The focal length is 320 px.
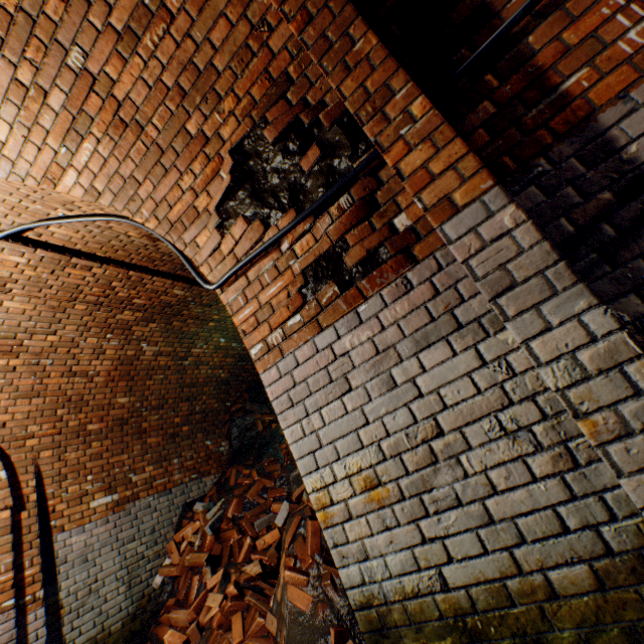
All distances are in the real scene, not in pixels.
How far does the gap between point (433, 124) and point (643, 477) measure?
1.43 meters

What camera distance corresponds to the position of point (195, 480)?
6082mm

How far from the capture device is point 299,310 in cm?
190

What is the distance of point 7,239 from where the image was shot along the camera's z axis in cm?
319

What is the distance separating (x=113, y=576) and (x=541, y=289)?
6171 millimetres

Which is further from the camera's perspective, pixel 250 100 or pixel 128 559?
pixel 128 559

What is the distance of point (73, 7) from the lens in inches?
73.9

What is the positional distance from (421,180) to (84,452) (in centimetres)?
595

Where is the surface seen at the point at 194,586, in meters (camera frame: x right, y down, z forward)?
(-1.57, 3.26, 3.97)

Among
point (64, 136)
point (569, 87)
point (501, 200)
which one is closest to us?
point (501, 200)

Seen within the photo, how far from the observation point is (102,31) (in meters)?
1.94

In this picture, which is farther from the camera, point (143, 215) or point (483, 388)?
point (143, 215)

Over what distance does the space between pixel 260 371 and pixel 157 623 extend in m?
3.95

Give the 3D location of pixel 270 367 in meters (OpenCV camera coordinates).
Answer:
(-0.32, 0.29, 2.01)

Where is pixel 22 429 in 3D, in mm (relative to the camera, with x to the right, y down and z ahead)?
(-4064, 1455, 4371)

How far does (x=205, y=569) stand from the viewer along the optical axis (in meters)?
4.06

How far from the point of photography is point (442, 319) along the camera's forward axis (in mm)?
1488

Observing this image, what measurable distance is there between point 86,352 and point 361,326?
194 inches

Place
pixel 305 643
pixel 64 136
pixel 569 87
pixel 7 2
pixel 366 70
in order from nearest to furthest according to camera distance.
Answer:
pixel 569 87
pixel 366 70
pixel 7 2
pixel 64 136
pixel 305 643

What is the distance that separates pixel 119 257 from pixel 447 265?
13.3ft

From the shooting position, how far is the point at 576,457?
119cm

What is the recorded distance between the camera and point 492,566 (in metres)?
1.29
